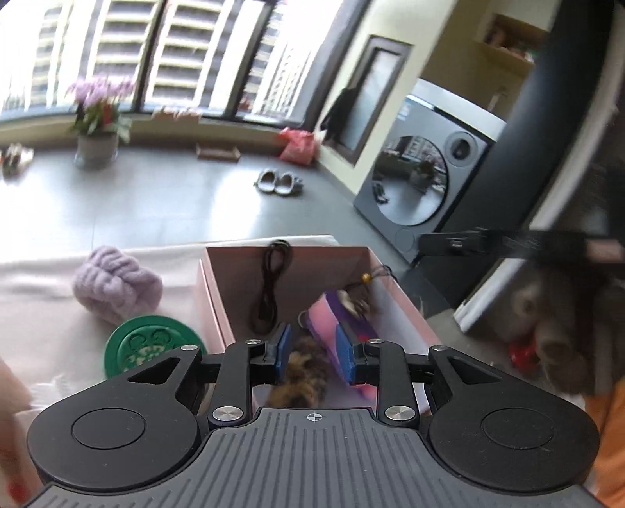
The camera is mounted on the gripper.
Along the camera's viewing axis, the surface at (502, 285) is 1.134 meters out.
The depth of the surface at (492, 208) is 1.179 meters.
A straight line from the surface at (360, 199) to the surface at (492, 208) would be 0.887 meters long.
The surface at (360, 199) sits 1.867 meters from the camera.
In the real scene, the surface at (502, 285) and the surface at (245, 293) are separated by 1.270 meters, point to point.
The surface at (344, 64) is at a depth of 1.935 meters.
